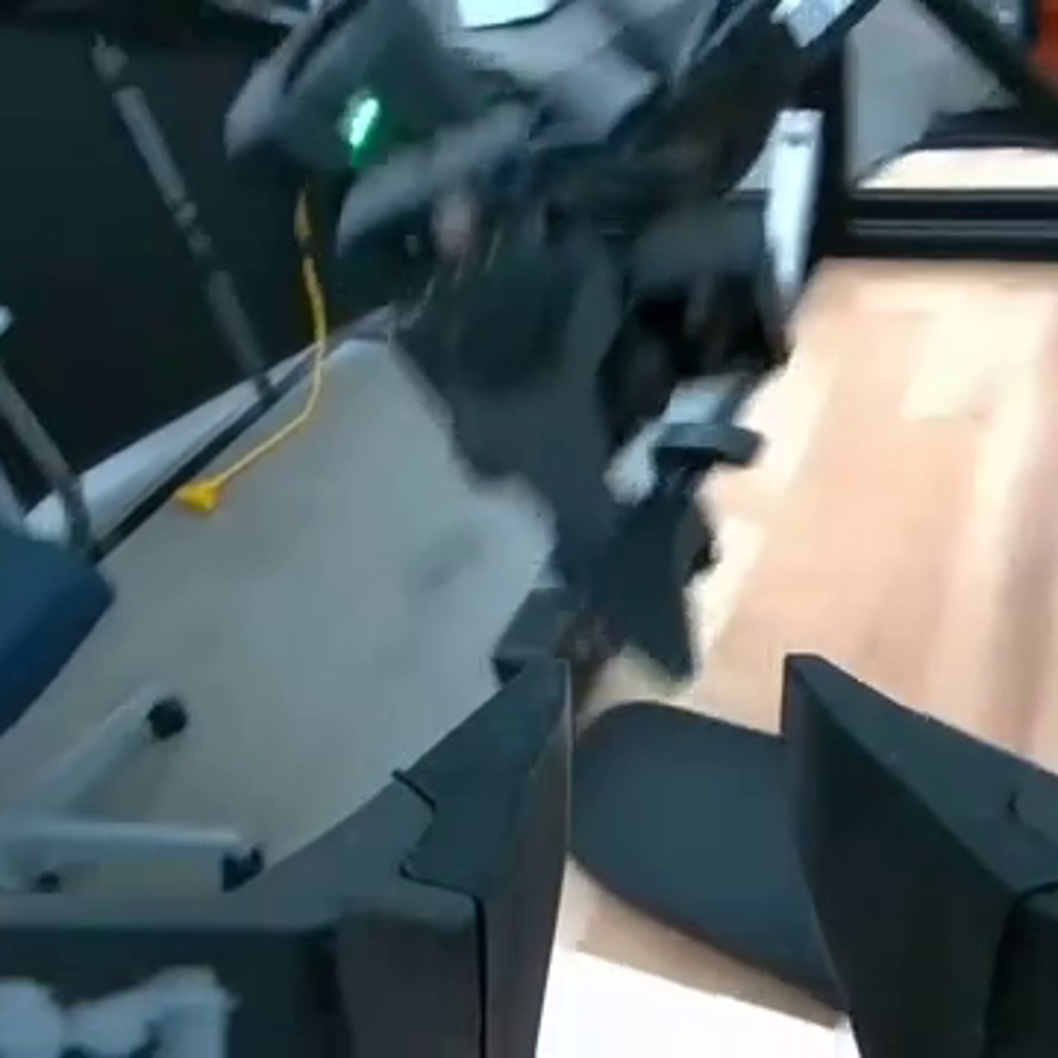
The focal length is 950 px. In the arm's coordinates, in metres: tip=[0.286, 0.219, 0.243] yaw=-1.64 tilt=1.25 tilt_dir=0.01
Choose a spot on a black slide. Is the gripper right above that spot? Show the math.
Black slide: pixel (677, 792)
Where the gripper would land: below the picture
Error right in the picture ≈ -0.026 m
Error up in the picture ≈ 0.146 m
Picture right, in the arm's axes = (cos(yaw), sin(yaw)) = (cos(-1.64), sin(-1.64)) = (-0.069, -0.998)
Picture up, in the arm's axes = (-sin(yaw), cos(yaw)) = (0.998, -0.069)
Move = error right × picture right + error up × picture up = -0.026 × (-0.069, -0.998) + 0.146 × (0.998, -0.069) = (0.148, 0.016) m
Goal = tip + move = (0.286, 0.219) + (0.148, 0.016) = (0.434, 0.235) m
Length of the move = √(0.148² + 0.016²) = 0.149 m
Lined up (within 0.02 m)? 0.149 ≥ 0.02, so no
